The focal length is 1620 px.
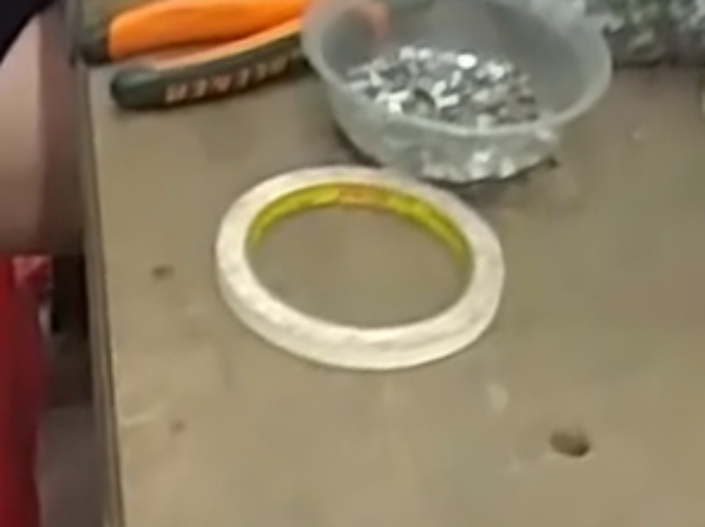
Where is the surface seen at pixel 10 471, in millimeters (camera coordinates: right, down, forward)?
(-248, 150, 1214)

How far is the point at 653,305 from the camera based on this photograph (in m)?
0.571

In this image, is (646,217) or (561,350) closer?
(561,350)

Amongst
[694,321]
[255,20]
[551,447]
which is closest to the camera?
[551,447]

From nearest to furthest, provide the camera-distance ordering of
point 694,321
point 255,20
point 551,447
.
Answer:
point 551,447 < point 694,321 < point 255,20

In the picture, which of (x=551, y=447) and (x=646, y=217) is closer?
(x=551, y=447)

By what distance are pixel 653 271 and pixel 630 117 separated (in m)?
0.088

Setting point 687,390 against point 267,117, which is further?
point 267,117

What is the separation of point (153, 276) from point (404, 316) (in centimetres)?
8.5

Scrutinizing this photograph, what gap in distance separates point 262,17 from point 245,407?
0.638 feet

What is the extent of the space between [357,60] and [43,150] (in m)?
0.308

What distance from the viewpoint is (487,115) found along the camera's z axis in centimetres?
62.3

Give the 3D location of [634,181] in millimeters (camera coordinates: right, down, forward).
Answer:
(108, -31, 613)

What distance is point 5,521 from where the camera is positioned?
1.226 meters

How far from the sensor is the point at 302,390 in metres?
0.517

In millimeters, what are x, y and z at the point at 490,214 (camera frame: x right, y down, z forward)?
(51, -18, 600)

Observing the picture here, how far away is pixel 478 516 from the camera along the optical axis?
48.2 centimetres

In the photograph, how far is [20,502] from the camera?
1219 mm

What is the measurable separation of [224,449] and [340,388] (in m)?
0.044

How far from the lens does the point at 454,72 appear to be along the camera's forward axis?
0.632 meters

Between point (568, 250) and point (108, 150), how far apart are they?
6.79 inches

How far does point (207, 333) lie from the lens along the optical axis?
1.737ft

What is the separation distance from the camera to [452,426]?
511 millimetres
